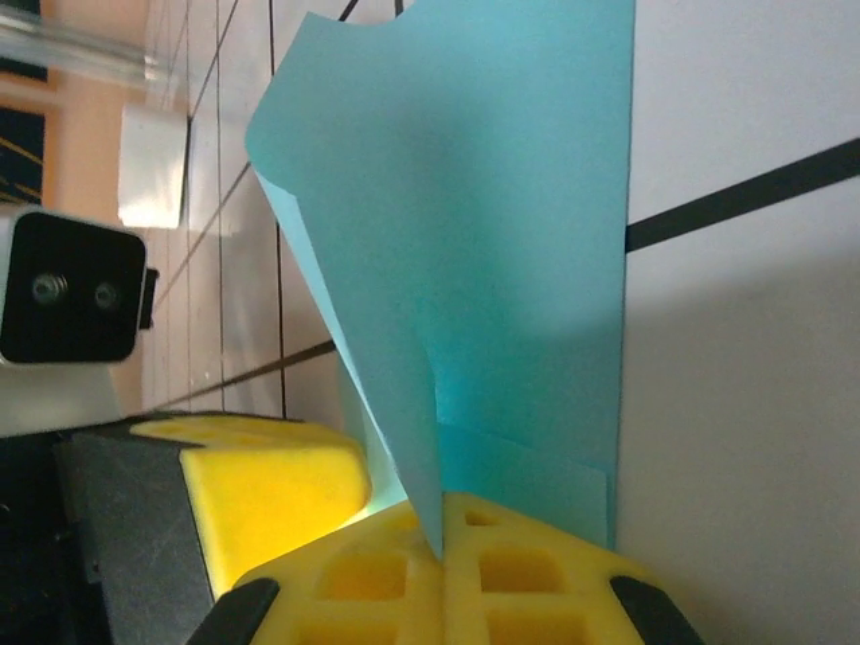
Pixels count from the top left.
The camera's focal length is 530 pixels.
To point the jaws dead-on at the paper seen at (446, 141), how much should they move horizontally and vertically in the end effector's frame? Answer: That's 1mm right and 58mm up.
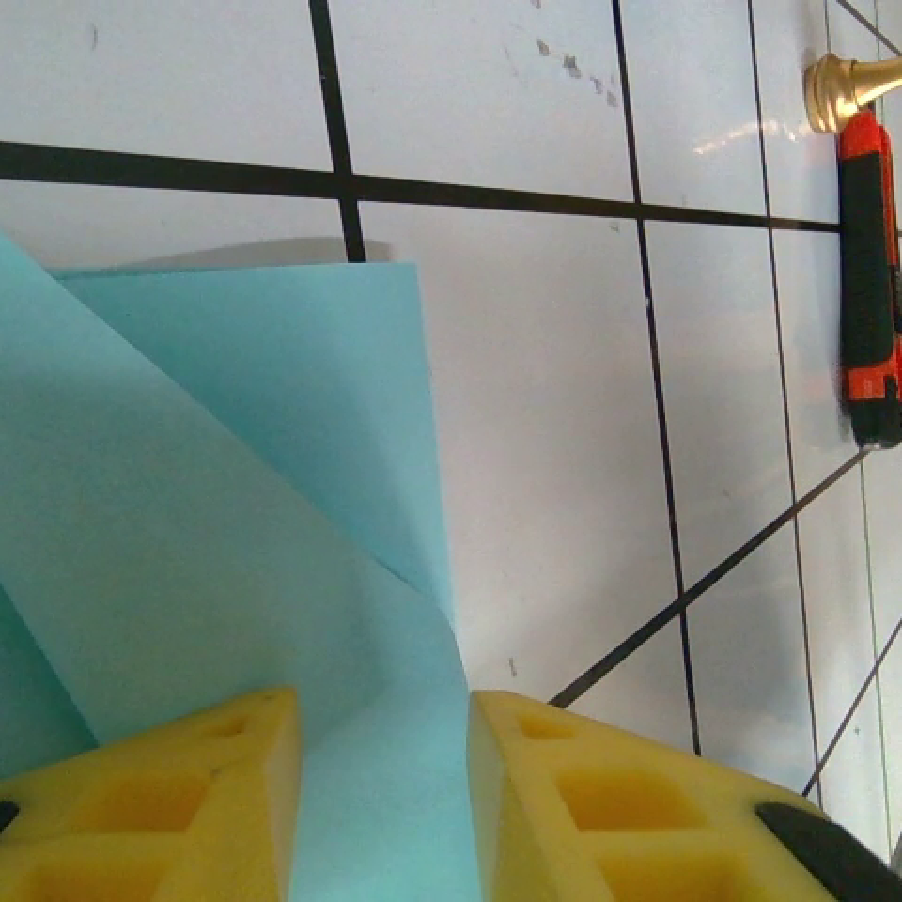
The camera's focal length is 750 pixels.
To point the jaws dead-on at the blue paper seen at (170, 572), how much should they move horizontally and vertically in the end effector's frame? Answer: That's 23mm left and 24mm up.
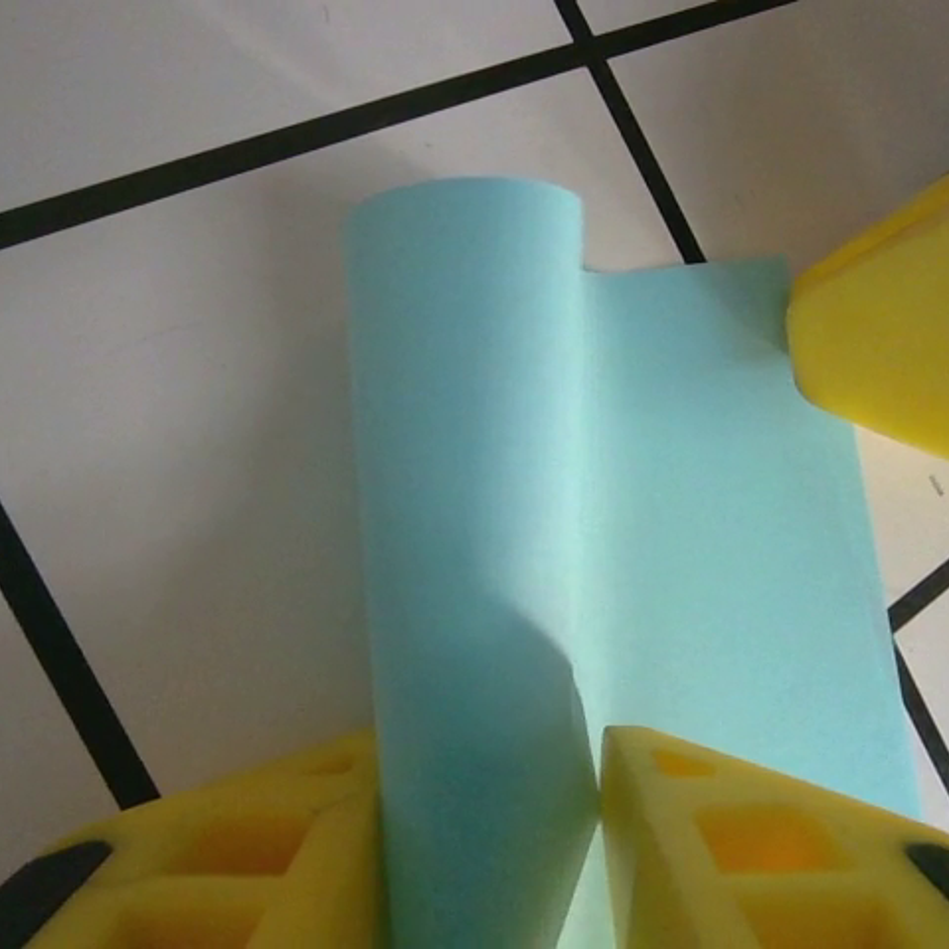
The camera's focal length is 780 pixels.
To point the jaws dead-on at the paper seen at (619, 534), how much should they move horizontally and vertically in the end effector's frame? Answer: That's 16mm right and 17mm up.
